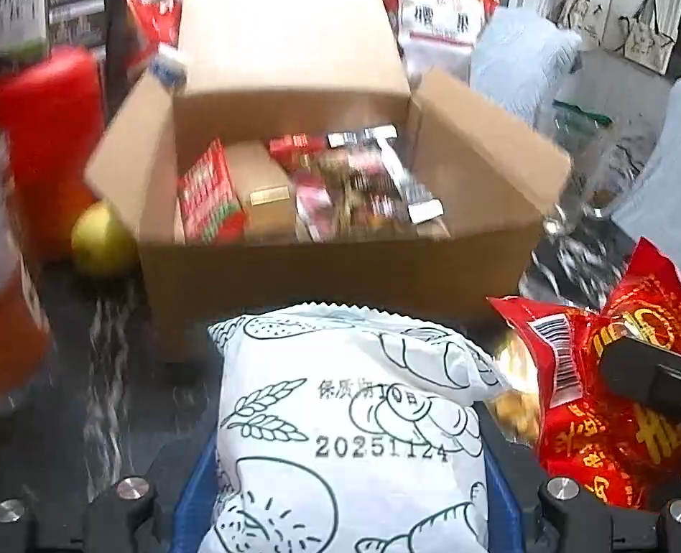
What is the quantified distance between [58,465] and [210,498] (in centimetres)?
16.4

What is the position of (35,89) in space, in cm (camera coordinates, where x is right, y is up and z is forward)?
(-19.7, 12.3, 21.7)

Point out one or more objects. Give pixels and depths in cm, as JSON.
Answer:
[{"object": "cardboard box", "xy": [315, 260], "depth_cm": 21.4}, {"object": "white bread packet", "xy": [352, 482], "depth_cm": 7.3}]

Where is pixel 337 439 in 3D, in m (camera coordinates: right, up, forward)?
(-0.001, -0.031, 0.080)

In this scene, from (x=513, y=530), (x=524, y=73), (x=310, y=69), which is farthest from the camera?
(x=524, y=73)

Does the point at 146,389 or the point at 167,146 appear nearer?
the point at 146,389

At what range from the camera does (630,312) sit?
0.128 metres

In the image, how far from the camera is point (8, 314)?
0.591ft

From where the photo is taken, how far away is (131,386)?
226 millimetres

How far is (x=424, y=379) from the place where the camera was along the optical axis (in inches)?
3.83

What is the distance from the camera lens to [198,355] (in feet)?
0.803

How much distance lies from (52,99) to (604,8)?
2518 millimetres

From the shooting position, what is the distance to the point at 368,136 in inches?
16.86

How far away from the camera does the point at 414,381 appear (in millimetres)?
96

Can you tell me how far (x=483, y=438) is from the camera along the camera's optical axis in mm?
91

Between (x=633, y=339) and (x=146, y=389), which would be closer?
(x=633, y=339)

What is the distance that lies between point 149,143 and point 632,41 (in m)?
2.625

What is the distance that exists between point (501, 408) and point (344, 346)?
165 millimetres
